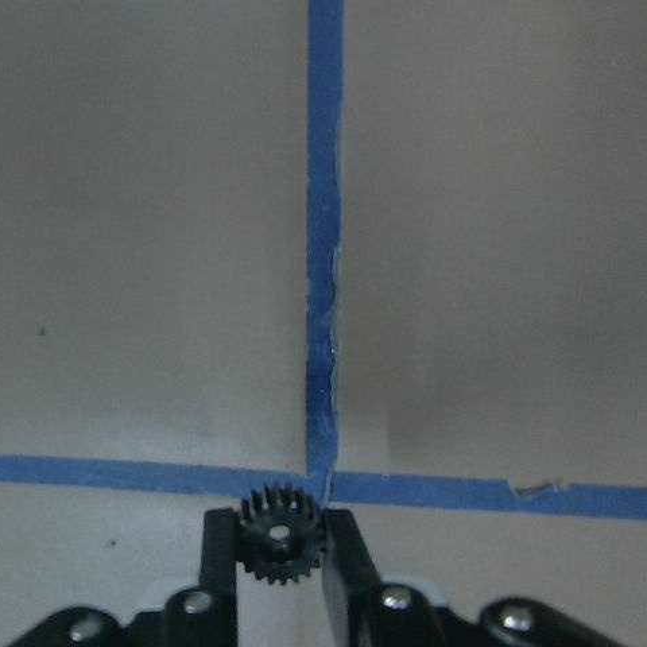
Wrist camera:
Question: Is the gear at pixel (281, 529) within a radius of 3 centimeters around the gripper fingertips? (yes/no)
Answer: yes

